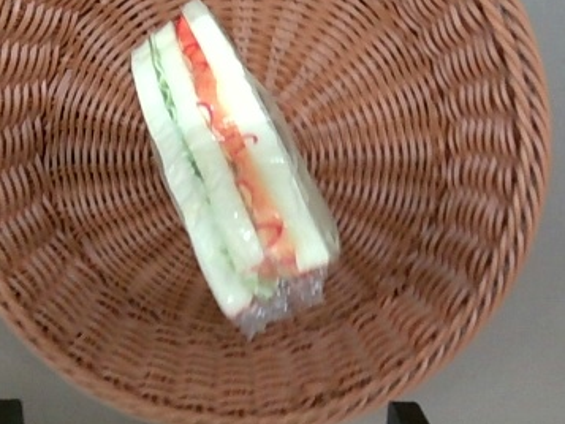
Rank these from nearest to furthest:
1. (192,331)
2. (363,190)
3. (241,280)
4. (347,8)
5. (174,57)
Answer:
(241,280) → (174,57) → (347,8) → (363,190) → (192,331)

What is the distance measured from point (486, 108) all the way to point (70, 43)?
216 millimetres

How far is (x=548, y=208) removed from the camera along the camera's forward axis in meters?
0.361

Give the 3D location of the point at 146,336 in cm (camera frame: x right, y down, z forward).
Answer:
(-7.9, 7.2, 35.1)

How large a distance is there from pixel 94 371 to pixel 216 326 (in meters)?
0.074

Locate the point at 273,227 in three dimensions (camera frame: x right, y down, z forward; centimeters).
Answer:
(-0.4, 0.6, 23.5)

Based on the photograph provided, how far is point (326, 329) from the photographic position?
359 mm

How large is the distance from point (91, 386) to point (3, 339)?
0.290ft

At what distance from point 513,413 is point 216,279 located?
258 mm

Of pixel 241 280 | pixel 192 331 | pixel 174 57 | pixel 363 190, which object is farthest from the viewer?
pixel 192 331

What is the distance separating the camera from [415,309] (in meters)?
0.337

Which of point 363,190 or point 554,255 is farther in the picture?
point 554,255

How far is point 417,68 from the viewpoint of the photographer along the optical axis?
0.326 metres

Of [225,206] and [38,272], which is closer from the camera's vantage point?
[225,206]

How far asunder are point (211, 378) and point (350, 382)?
7.8 centimetres

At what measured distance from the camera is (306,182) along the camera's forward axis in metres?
0.262

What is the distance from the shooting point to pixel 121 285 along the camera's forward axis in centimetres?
35.5

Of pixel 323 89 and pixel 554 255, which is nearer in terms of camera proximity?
pixel 323 89

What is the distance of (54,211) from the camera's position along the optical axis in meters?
0.341

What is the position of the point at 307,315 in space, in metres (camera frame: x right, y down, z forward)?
(0.014, 0.060, 0.359)

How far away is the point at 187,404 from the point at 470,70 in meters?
0.228

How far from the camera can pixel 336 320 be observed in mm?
359

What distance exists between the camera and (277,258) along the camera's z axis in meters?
0.232
